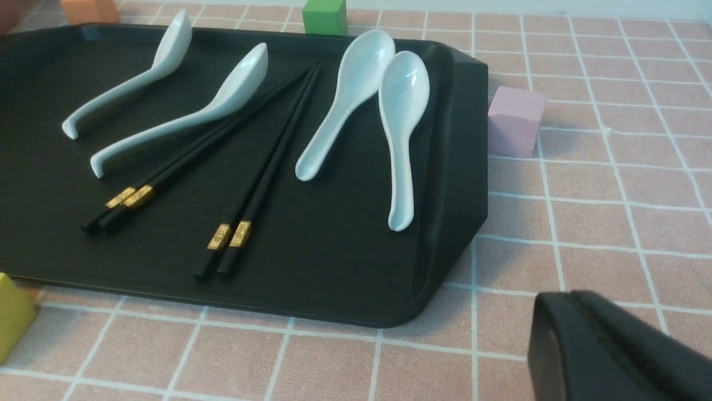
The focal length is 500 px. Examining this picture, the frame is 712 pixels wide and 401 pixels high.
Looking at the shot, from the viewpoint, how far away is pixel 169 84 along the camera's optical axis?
448mm

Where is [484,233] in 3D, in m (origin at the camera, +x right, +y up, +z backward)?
(0.075, -0.015, -0.323)

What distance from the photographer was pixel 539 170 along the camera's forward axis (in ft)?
1.20

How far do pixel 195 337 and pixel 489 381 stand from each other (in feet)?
0.51

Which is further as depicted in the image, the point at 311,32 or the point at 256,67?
the point at 311,32

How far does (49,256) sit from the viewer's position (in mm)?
312

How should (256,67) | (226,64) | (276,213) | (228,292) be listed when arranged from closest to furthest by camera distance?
(228,292)
(276,213)
(256,67)
(226,64)

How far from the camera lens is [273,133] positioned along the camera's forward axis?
396 millimetres

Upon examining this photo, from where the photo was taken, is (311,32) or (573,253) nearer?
(573,253)

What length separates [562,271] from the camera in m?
0.30

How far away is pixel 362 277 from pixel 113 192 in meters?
0.19

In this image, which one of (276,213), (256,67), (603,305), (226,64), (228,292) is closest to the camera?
(603,305)

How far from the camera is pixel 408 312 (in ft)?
0.87

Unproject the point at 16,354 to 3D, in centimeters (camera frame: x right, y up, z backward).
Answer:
(-18.6, -7.7, -26.8)

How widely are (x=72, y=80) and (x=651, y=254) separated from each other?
487 mm

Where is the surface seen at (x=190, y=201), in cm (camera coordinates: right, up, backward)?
(-11.9, 0.5, -34.3)

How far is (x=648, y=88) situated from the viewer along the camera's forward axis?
443mm

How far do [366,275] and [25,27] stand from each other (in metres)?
0.51

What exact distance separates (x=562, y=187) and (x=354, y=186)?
0.14 meters

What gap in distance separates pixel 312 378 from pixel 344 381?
0.02 metres

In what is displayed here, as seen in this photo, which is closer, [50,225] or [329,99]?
[50,225]

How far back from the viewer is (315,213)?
334 millimetres

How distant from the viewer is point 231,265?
0.30 metres
